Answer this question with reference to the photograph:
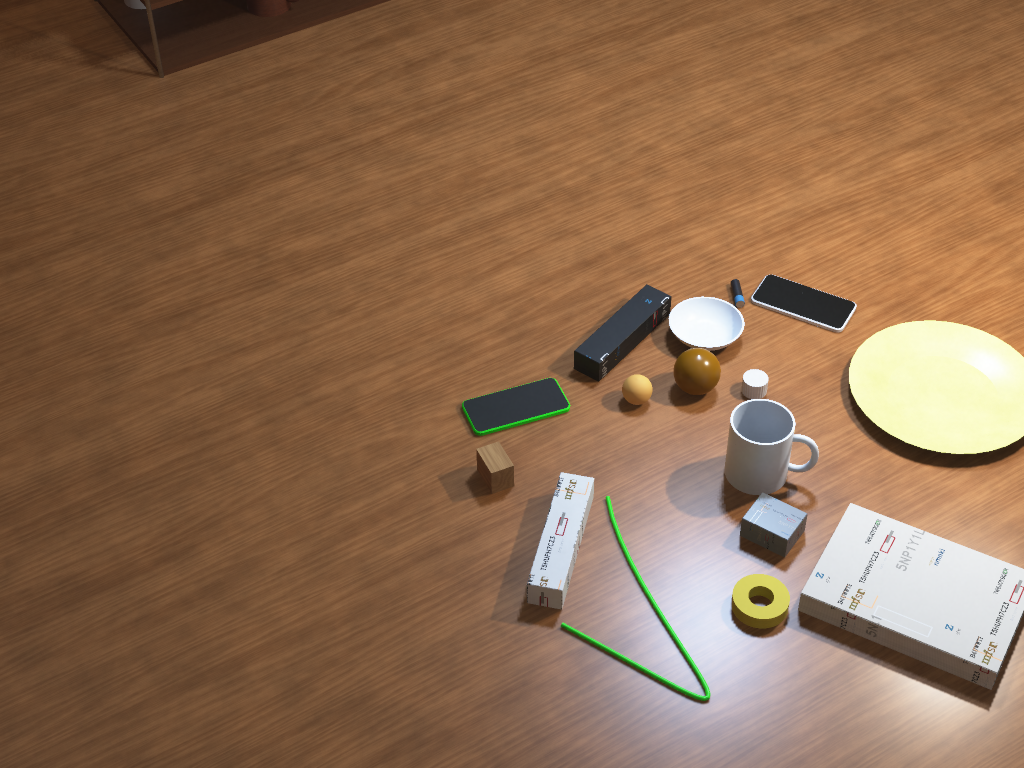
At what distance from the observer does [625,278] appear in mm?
2498

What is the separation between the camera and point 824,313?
242.4 cm

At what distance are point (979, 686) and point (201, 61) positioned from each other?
5.767 ft

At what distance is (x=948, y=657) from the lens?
6.410 ft

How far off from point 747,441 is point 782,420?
83mm

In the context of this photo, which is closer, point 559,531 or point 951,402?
point 559,531

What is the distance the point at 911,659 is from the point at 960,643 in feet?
0.207

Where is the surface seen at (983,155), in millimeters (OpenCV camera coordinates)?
(784, -380, 2713)

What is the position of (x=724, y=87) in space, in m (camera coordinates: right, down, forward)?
(0.373, -0.521, 2.862)

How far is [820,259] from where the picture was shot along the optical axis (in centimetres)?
252.6

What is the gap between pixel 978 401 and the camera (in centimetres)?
229.5

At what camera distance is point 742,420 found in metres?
2.187

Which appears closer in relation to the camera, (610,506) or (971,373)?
(610,506)

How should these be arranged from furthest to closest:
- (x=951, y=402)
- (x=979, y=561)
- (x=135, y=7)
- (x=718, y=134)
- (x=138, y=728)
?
(x=135, y=7) > (x=718, y=134) > (x=951, y=402) > (x=979, y=561) > (x=138, y=728)

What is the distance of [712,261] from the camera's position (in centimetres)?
252.5

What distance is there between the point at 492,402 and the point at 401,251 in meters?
0.373

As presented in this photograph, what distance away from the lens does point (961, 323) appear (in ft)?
7.931
